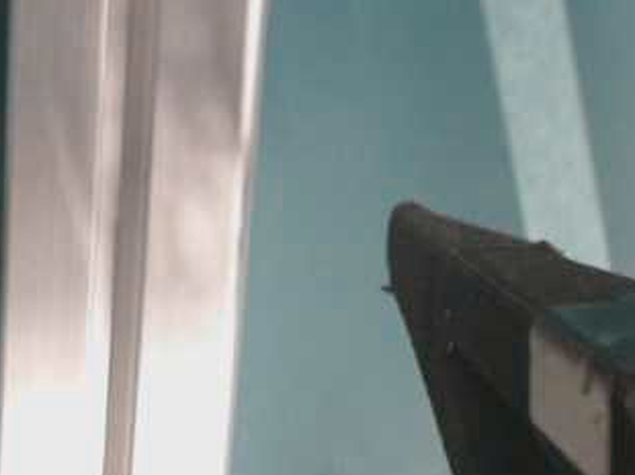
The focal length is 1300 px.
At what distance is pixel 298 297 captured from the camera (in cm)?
22.1

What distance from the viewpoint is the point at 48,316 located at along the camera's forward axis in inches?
6.60

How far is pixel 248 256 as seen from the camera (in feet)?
0.719

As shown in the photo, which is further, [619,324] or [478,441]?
[478,441]

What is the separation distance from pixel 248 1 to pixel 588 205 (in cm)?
8.4

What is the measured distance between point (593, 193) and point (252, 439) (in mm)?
71

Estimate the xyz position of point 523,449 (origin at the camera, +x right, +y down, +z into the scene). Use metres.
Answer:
(0.020, 0.021, 0.136)

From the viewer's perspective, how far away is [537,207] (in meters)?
0.218

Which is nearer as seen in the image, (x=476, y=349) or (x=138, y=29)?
(x=476, y=349)

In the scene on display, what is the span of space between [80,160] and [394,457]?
93 mm

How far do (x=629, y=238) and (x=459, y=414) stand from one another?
0.280 ft

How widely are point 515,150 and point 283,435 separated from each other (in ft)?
0.206

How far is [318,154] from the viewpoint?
214 mm

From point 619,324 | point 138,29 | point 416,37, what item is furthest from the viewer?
point 416,37

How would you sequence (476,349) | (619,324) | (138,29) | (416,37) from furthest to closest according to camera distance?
(416,37) → (138,29) → (476,349) → (619,324)

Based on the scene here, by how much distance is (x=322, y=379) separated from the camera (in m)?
0.226

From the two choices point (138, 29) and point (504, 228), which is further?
point (504, 228)

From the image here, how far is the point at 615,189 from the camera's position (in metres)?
0.218

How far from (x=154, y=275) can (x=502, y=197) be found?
7.3 cm

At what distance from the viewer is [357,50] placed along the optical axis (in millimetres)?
210

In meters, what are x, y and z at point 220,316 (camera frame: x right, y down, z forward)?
(-0.012, 0.010, 0.167)

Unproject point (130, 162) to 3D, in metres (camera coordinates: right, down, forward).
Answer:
(-0.024, -0.009, 0.163)

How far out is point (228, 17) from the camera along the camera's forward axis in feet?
0.512
